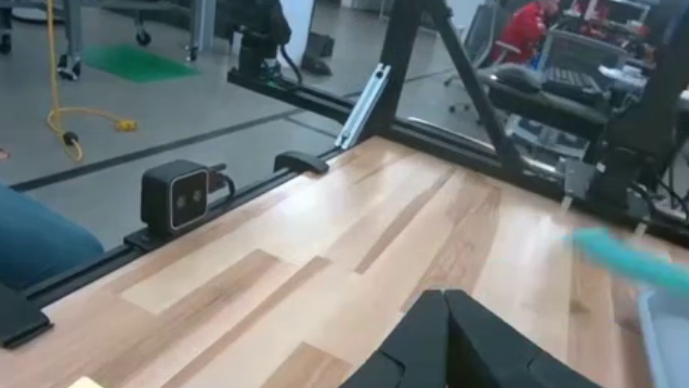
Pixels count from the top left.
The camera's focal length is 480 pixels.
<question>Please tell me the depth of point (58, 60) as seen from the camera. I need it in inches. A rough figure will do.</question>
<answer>The camera is 129 in from point (58, 60).</answer>
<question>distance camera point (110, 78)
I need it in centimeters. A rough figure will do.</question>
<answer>Roughly 331 cm from the viewpoint.</answer>
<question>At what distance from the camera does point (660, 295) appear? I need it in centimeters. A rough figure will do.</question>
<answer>That's 43 cm.</answer>
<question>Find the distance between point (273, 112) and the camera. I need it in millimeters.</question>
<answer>Depth: 3403 mm.</answer>
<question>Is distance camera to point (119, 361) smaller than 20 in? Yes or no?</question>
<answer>Yes.</answer>
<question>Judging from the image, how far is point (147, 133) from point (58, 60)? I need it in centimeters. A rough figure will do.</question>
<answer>They're about 111 cm apart.</answer>
